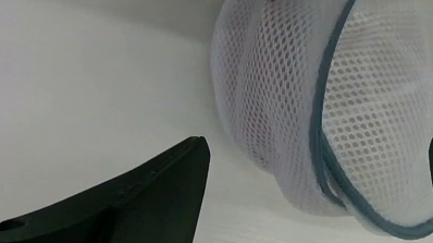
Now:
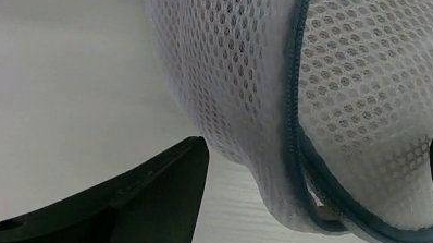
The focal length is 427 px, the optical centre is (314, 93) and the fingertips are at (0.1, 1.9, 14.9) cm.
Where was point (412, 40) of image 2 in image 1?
[398, 85]
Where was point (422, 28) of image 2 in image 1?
[405, 78]
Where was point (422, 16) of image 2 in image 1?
[406, 71]
